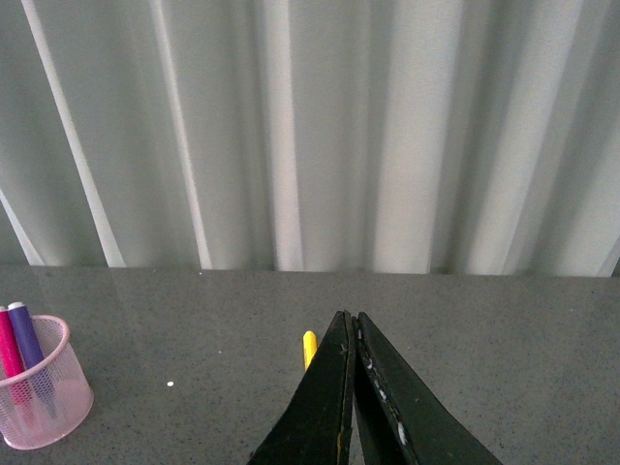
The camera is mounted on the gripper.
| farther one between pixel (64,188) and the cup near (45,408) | pixel (64,188) |
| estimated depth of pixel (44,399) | 0.347 m |
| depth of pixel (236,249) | 0.666 m |
